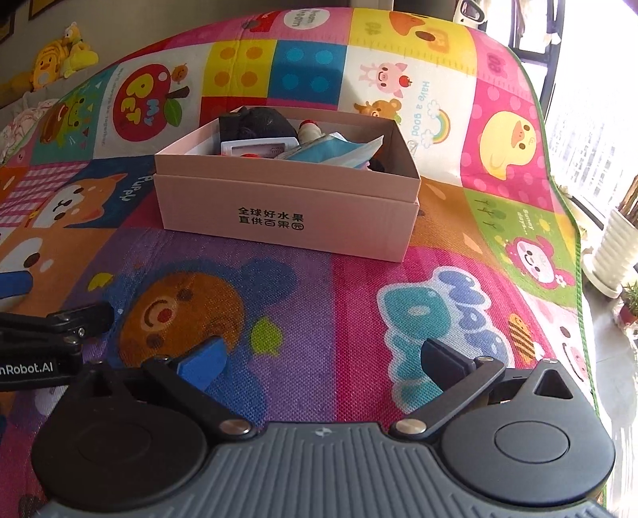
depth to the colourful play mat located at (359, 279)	20.5 cm
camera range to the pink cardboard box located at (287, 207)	20.0 cm
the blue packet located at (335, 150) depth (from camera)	20.5 cm
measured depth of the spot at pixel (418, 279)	20.8 cm
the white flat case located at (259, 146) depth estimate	26.6 cm
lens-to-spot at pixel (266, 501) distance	3.6 cm
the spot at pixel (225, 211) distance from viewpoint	20.8 cm
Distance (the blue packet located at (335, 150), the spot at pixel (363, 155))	2.1 cm
